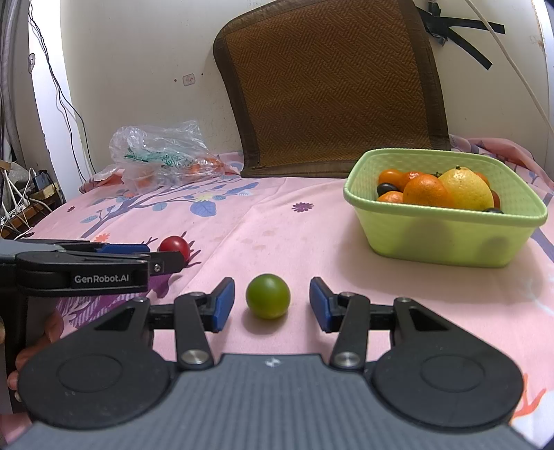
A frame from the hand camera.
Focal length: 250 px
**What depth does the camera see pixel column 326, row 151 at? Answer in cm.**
44.6cm.

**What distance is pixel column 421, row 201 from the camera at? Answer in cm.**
15.9cm.

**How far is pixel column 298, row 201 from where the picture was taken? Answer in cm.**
31.8cm.

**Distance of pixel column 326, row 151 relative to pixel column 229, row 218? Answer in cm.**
23.6cm.

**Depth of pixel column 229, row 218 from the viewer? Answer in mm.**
311mm.

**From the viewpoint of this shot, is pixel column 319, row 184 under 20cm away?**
No.

